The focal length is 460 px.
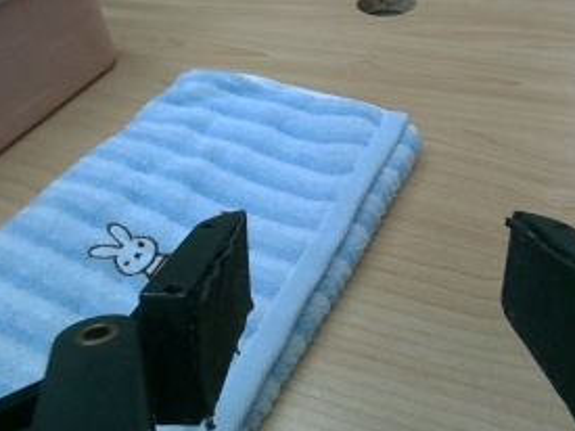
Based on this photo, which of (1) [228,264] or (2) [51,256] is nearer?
(1) [228,264]

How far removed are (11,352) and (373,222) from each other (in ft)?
0.488

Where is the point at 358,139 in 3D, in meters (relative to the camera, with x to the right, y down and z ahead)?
(0.036, -0.038, 0.223)

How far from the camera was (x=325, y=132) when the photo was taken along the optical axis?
0.774 ft

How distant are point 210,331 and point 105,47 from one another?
1.024 feet

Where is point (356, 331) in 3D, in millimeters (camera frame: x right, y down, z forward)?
(27, 46, 177)

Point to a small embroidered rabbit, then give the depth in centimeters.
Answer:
[122,247], 20.5 centimeters

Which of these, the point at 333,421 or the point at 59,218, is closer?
the point at 333,421

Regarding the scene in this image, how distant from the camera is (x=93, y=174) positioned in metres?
0.233

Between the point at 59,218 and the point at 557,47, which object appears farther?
the point at 557,47

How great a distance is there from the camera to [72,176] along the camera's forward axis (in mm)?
235

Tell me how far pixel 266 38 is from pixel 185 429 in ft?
0.934

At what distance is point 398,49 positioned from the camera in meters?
0.315

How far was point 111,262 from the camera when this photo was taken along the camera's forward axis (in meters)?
0.201

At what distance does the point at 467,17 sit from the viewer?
0.336m

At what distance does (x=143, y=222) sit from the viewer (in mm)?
212

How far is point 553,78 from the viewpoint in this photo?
0.269 metres

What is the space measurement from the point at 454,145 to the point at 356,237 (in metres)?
0.091
